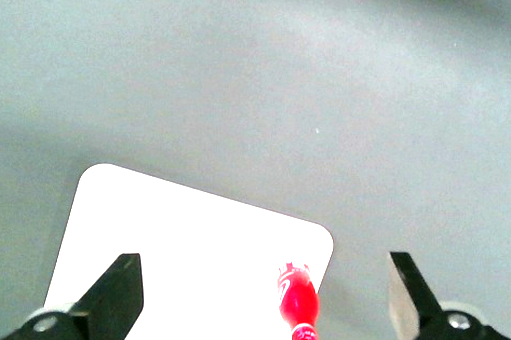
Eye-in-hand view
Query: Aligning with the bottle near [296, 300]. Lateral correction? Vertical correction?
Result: Right by 2.0 centimeters, down by 21.3 centimeters
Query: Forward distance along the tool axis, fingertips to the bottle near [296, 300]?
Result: 32.5 centimeters
